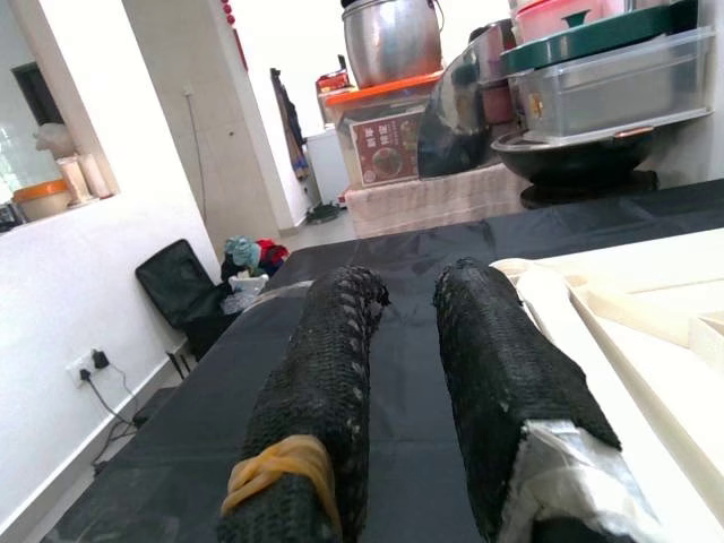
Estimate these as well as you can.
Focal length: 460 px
Are the camera and the spot at column 451, row 198 separated by more than 30 inches? (Y/N)
Y
depth check: the spot at column 463, row 58 vs the spot at column 449, row 231, which is farther
spot at column 463, row 58
If you measured straight from the spot at column 451, row 198 to the spot at column 449, row 231 with a ruler, what would you get? Use inches.
19.7
Give me the depth of the spot at column 335, row 121. Use inches.
50.2
Could you estimate how far the spot at column 397, row 205 is from the camera? Use inches.
50.4
